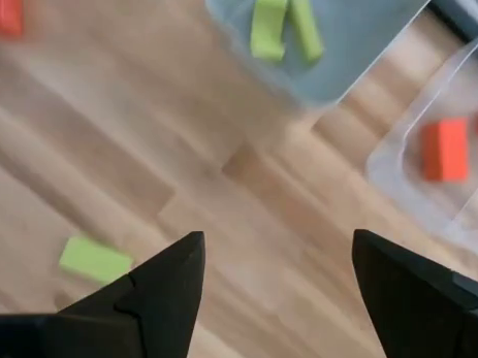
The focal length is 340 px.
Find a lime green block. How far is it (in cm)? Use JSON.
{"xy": [90, 259], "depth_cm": 31.3}
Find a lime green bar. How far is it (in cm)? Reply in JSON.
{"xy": [303, 17], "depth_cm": 31.9}
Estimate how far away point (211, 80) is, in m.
0.341
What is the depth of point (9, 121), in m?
0.319
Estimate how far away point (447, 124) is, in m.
0.334
